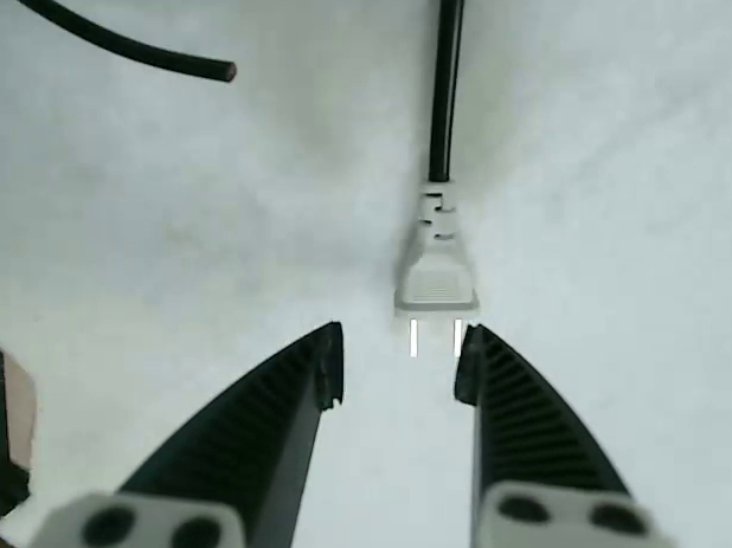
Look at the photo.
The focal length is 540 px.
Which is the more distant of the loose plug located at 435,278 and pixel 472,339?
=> The loose plug located at 435,278.
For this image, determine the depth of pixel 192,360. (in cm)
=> 17.3 cm.
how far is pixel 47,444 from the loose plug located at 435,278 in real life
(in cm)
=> 15.2 cm.
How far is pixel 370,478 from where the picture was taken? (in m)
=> 0.195 m.
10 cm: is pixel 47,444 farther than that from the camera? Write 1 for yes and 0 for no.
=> 1
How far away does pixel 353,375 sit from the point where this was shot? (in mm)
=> 175 mm.
